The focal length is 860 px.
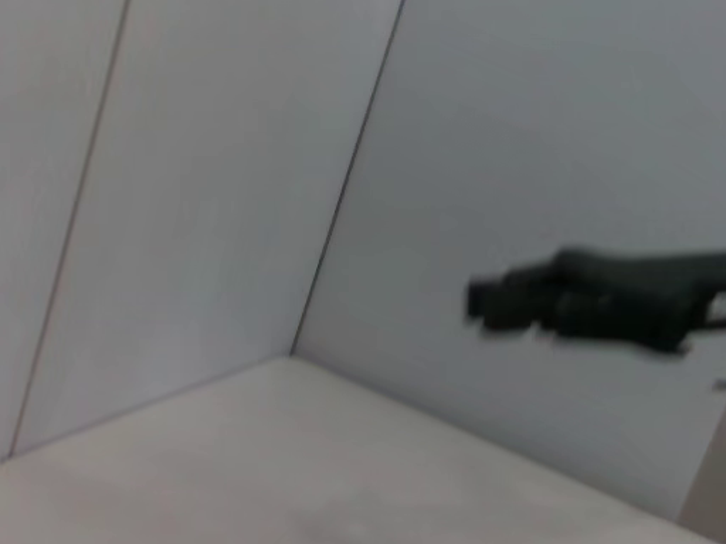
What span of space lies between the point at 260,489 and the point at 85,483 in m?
0.128

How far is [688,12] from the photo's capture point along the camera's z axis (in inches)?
32.00

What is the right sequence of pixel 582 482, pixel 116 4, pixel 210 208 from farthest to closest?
pixel 582 482
pixel 210 208
pixel 116 4

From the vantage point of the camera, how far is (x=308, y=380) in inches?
35.02

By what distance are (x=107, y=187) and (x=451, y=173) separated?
446 millimetres

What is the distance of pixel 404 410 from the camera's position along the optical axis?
899mm

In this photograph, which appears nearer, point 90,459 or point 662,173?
point 90,459

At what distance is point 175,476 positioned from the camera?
23.79 inches

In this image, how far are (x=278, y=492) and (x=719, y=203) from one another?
1.596 ft

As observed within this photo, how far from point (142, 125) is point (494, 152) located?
17.37 inches

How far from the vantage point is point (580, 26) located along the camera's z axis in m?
0.840

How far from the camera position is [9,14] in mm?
392

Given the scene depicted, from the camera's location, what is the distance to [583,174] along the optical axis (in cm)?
85.0

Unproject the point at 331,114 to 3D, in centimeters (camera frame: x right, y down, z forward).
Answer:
(-2.9, -14.4, 78.7)

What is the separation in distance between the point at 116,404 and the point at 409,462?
0.269m

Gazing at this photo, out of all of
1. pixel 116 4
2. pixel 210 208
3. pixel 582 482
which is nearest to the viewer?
pixel 116 4

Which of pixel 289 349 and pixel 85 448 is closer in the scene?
pixel 85 448

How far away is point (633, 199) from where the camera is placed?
0.837m

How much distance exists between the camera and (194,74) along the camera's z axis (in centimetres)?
55.1

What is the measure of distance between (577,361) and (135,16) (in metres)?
0.562

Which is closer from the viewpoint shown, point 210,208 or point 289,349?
point 210,208

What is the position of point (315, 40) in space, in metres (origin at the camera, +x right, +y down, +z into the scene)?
(-0.038, -0.187, 0.697)

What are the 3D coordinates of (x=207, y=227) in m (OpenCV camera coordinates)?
(-0.116, -0.034, 0.643)
